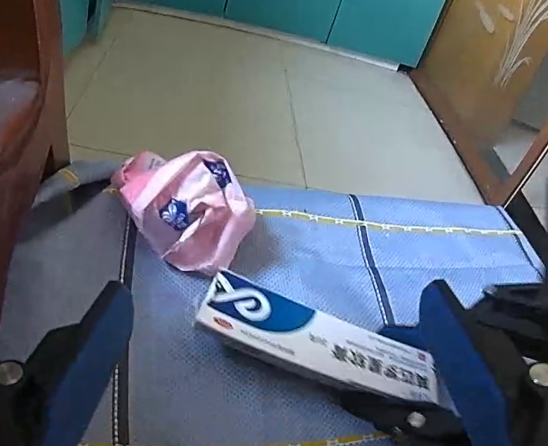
[request] How much further from the lens than the spot at (x=406, y=220) is the spot at (x=145, y=12) in millimeters?
[reply] 1110 mm
[request] Tell me the distance from the viewpoint to the spot at (x=437, y=197). Give it in millimeters.
[reply] 1175 mm
[request] How far off is the spot at (x=117, y=125) from whoever took this picture in millimeters?
[reply] 987 mm
[request] I want to know how far the spot at (x=338, y=229) is from the camera. Give it in millimeters.
[reply] 303 mm
[request] Along the viewing direction, how far away is the spot at (x=147, y=183) in millimeters?
[reply] 220 mm
